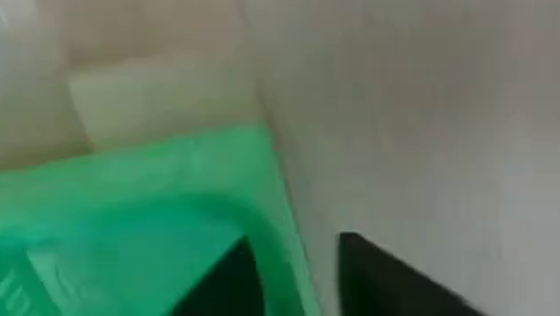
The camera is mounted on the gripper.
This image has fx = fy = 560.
Where along the depth axis is pixel [194, 79], counting from the camera, in centimetres? No need to be exact. Leave out the unit.
13
What's the distance to pixel [237, 146] from the camera position, in centimetres? No need to be exact. Leave out the unit.
12
How far is pixel [382, 229] from pixel [194, 79], in centimetres? No need to be exact. Leave out the unit.
6
What is the depth value of pixel [382, 229], in centimetres? No need to be exact. Leave out the unit.
14
